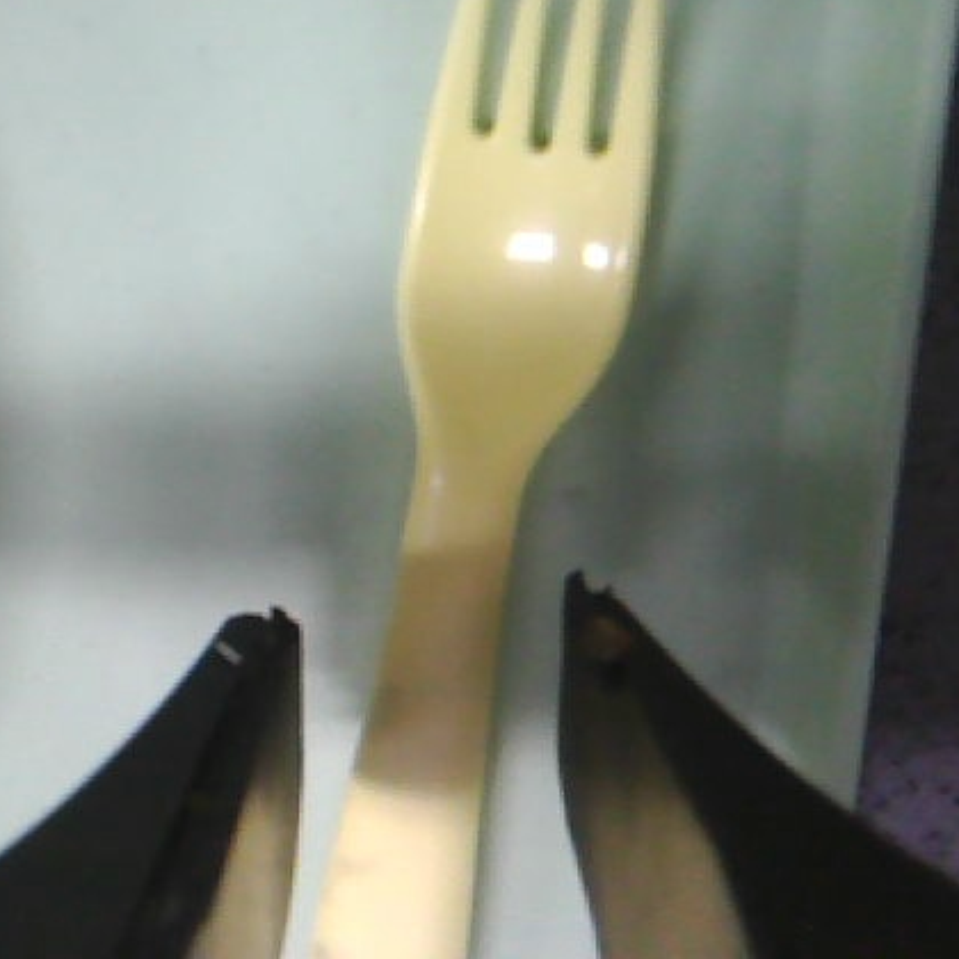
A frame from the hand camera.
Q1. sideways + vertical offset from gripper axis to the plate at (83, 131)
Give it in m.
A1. 0.040 m to the left, 0.053 m up

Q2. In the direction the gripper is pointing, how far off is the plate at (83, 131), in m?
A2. 0.033 m

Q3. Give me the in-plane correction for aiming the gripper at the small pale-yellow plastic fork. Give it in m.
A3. 0.010 m to the right, 0.040 m up

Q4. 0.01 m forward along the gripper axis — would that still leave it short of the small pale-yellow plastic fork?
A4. Yes

